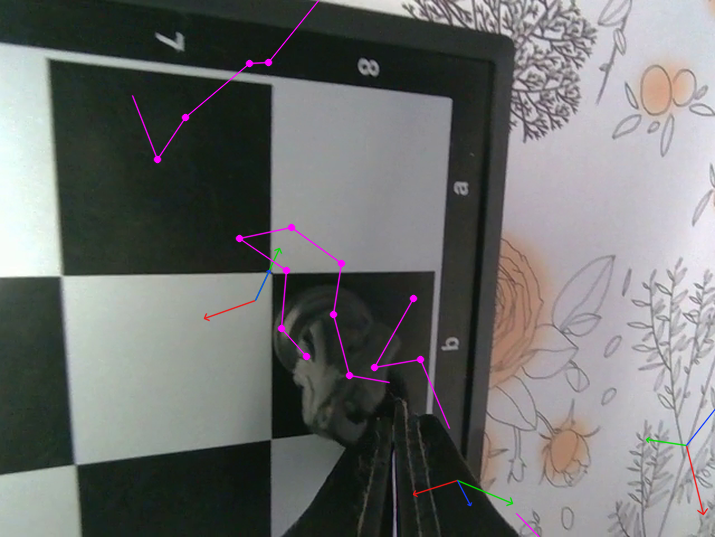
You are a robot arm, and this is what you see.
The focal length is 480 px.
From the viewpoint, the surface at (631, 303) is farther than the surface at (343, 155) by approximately 5 cm.
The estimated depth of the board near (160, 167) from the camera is 8 cm.
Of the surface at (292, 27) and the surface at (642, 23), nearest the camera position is the surface at (292, 27).
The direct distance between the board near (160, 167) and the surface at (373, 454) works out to 6 cm.
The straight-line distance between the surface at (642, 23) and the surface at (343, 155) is 9 cm.
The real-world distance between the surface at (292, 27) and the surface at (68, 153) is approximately 4 cm.
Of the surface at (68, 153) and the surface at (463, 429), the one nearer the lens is the surface at (68, 153).
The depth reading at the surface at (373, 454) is 7 cm.
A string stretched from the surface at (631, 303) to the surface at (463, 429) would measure 7 cm.
